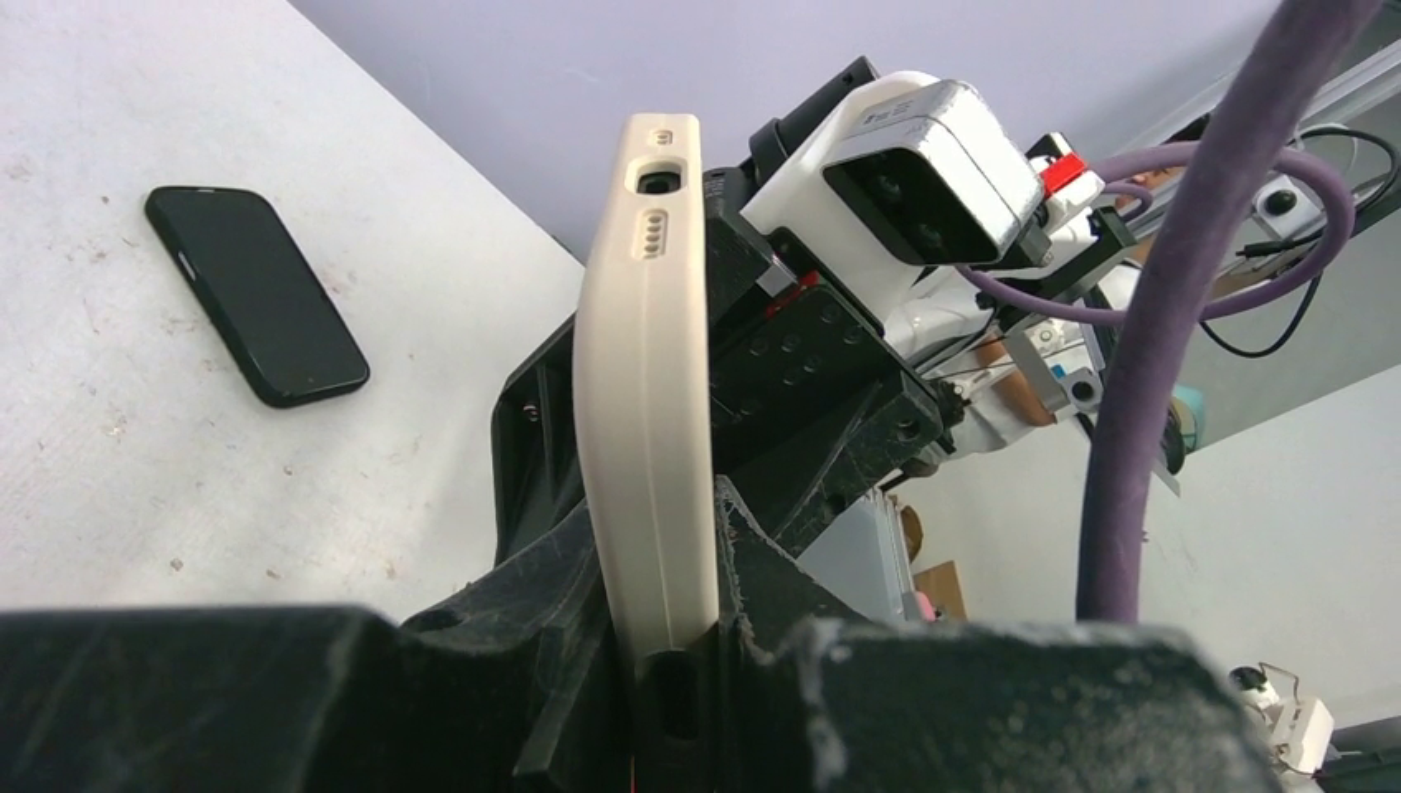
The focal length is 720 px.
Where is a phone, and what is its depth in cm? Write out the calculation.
Pixel: (220, 230)
Endpoints: (195, 187), (324, 397)
Size in pixels = sqrt((324 - 195)**2 + (397 - 187)**2) = 246 px
Actual size ~ 15.3 cm
Depth = focal length * actual size / size in pixels = 720 * 15.3 / 246 = 44.8 cm
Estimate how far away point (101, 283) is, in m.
0.376
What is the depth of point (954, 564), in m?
2.776
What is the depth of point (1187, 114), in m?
0.739
